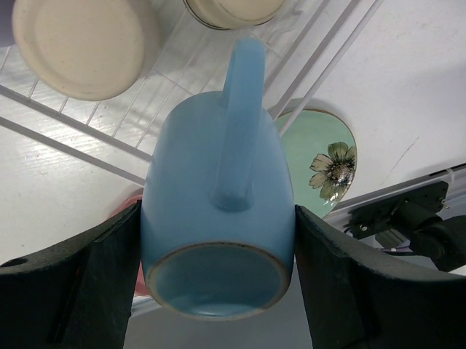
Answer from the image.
Input: Let's figure out how wide the light-blue cup at column 217, row 216 is. Tell me briefly.
Output: About 0.064 meters across.
Input: What is the true length of the light-blue cup at column 217, row 216, not its size in pixels? Answer in a sentence.
Output: I'd say 0.112 meters.
